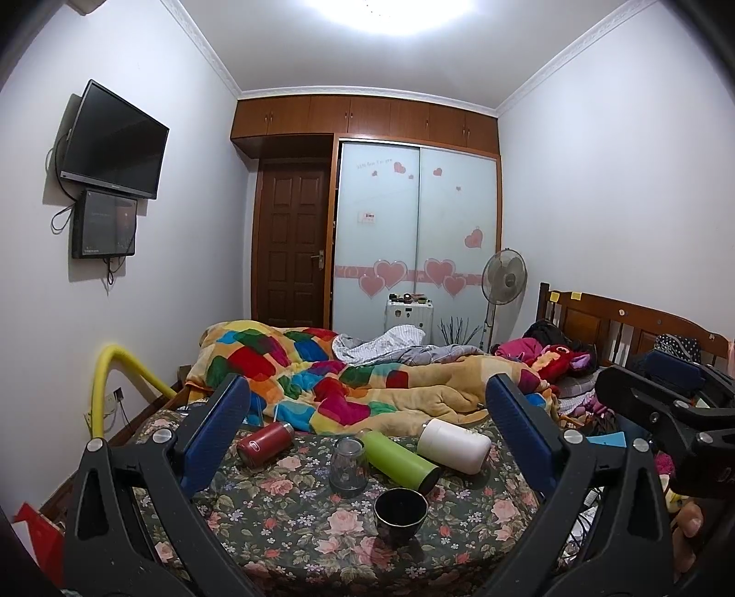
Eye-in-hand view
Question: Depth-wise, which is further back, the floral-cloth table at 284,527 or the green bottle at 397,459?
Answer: the green bottle

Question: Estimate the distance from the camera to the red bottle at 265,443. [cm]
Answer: 46.1 cm

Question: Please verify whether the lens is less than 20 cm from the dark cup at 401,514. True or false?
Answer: false

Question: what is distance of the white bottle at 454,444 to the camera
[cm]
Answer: 45.1 cm

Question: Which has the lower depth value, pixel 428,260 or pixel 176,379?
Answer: pixel 176,379

